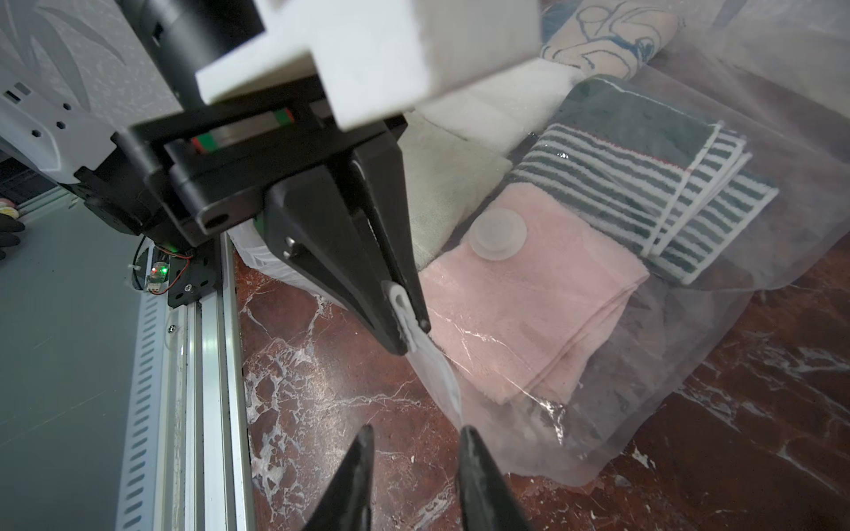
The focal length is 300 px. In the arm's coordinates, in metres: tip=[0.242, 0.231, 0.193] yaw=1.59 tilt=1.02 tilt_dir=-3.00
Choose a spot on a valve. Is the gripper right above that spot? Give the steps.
Valve: at (497, 234)
Where the gripper would land: (460, 453)
Error right in the picture ≈ 0.050 m
Error up in the picture ≈ 0.172 m
Picture right, in the arm's axes = (cos(yaw), sin(yaw)) = (cos(1.59), sin(1.59)) = (-0.019, 1.000)
Picture up, in the arm's axes = (-sin(yaw), cos(yaw)) = (-1.000, -0.019)
Move = error right · picture right + error up · picture up = 0.050 · (-0.019, 1.000) + 0.172 · (-1.000, -0.019) = (-0.173, 0.047) m
Goal = tip + move = (0.242, 0.231) + (-0.173, 0.047) = (0.069, 0.278) m
Distance to move = √((-0.173)² + 0.047²) = 0.179 m
Lined up (within 0.02 m)? 0.179 ≥ 0.02, so no
